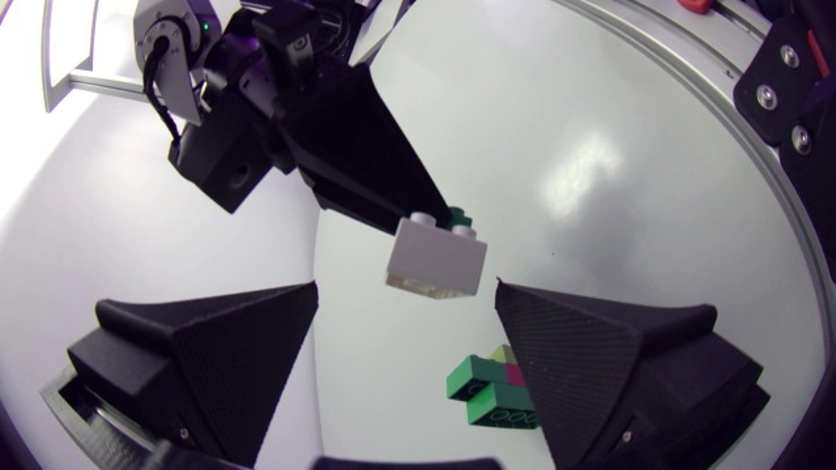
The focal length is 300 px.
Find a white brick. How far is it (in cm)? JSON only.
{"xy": [438, 259], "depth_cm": 9.5}
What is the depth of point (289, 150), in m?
0.160
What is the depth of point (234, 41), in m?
0.140
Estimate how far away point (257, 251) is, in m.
0.828
